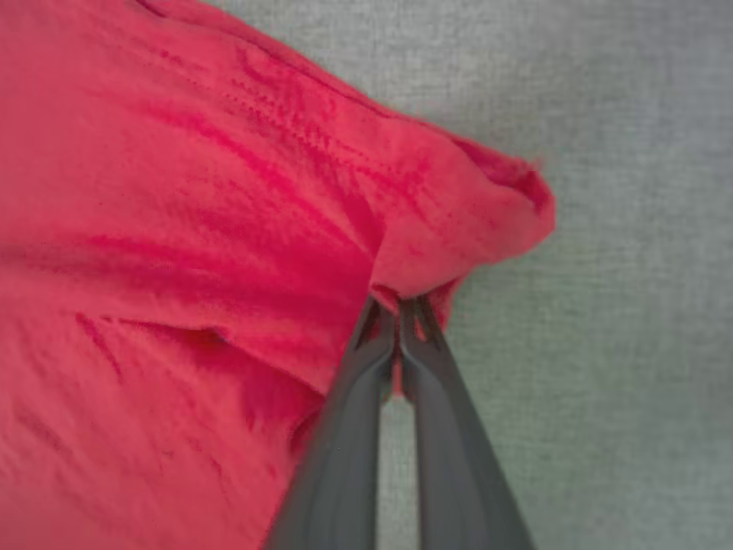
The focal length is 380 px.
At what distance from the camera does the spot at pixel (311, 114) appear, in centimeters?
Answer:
Looks like 11.7 cm.
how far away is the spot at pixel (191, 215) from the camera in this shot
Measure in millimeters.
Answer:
I'd say 131 mm.
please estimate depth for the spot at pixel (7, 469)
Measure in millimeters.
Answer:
Roughly 164 mm.
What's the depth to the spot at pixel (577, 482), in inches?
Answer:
It's 4.7 in away.
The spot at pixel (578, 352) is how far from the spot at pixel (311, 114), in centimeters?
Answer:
I get 11.2 cm.
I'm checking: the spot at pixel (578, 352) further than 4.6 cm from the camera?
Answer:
Yes.
